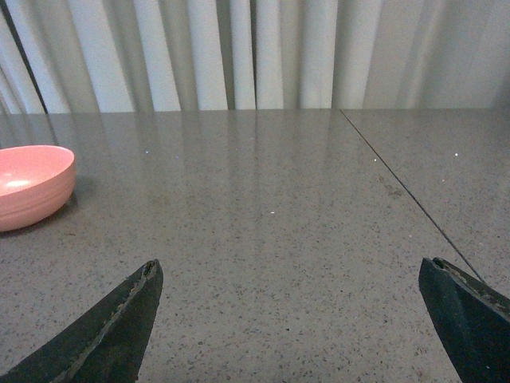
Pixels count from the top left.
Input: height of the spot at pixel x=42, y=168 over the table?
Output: 0.032m
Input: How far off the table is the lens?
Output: 0.193m
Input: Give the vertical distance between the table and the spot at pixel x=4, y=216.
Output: 0.037m
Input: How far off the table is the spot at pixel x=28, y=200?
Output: 0.046m
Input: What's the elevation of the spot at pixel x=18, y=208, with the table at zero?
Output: 0.041m
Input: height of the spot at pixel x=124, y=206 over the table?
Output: 0.000m
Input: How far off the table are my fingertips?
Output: 0.123m
